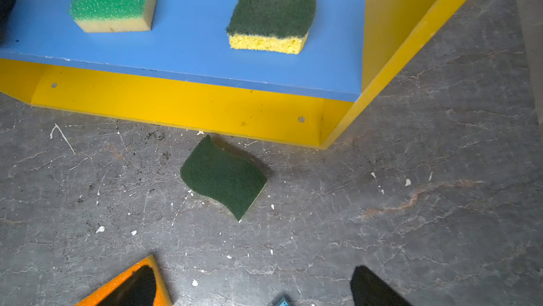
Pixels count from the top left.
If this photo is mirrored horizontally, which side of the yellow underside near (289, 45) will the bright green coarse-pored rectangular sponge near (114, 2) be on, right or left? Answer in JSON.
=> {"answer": "right"}
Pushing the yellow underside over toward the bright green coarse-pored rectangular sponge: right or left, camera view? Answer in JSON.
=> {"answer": "left"}
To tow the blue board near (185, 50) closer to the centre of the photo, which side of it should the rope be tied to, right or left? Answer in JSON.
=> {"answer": "right"}
